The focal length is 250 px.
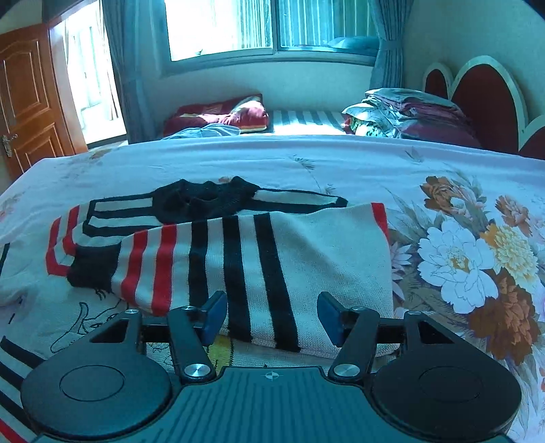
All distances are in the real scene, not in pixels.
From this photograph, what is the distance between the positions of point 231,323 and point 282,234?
0.12m

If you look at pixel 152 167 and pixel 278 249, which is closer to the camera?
pixel 278 249

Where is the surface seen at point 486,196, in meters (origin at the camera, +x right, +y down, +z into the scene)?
(0.393, -0.072, 0.339)

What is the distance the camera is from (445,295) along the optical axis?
215 millimetres

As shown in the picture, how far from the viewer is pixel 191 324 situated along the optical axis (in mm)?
83

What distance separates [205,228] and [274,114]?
1.54 metres

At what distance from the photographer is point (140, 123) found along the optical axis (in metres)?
1.61

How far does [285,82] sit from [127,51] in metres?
1.21

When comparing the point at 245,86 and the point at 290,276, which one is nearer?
the point at 290,276

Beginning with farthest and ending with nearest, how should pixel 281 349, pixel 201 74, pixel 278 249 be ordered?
1. pixel 201 74
2. pixel 278 249
3. pixel 281 349

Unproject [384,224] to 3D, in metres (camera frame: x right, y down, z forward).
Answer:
(0.132, -0.013, 0.281)

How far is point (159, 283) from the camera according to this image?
237 mm

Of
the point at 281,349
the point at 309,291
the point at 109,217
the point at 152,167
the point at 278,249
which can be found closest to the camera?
the point at 281,349

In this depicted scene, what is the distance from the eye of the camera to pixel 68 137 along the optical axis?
175.9 cm

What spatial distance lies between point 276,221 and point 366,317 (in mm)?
209

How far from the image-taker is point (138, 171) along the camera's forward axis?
1.443 feet

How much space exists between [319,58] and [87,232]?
1.83 metres

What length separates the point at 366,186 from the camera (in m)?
0.37

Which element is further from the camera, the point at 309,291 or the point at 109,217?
the point at 109,217

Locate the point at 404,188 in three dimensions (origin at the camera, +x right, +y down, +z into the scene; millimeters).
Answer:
(209, -74, 359)

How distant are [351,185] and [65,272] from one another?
426 millimetres

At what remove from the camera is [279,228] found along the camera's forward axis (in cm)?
28.1

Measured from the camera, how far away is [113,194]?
1.260ft
